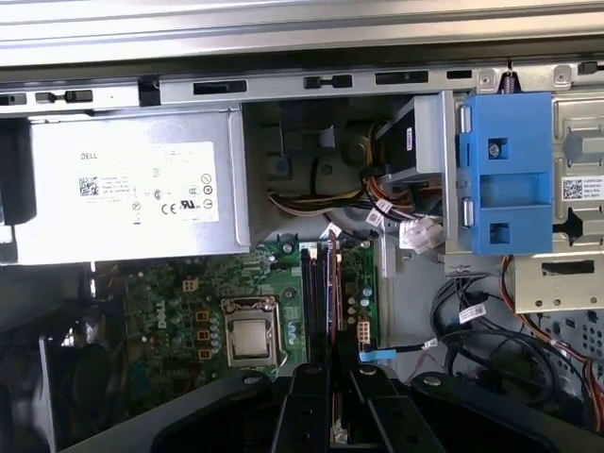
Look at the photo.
When you look at this photo, can you tell me which of the two, the point at 411,362 or the point at 101,305, is positioned farther away from the camera that took it?
the point at 411,362

depth check: the point at 224,240 vs the point at 409,376, which is farther
the point at 409,376

Tell me how far into the scene the point at 488,194 sits, measured from the camera.
19.6 centimetres

What's the camera's distance to the point at 280,78?
18.9 centimetres

The point at 489,402 — depth?
9.4 centimetres

Give the 3D distance separating the point at 280,78 and the point at 224,240.
9.0 centimetres

